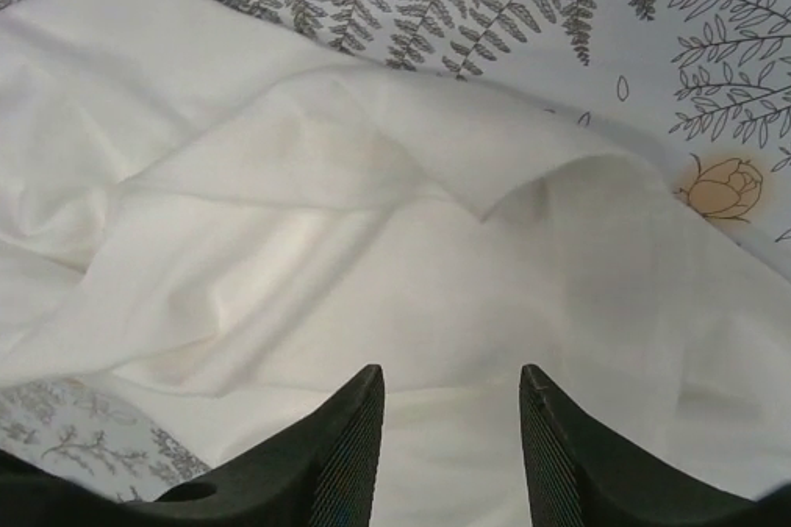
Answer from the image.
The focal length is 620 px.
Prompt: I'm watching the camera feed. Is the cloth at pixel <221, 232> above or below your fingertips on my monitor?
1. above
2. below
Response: 1

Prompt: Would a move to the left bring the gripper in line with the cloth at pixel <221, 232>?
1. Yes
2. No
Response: 1

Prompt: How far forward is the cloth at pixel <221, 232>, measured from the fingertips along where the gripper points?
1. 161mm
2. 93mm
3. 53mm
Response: 2

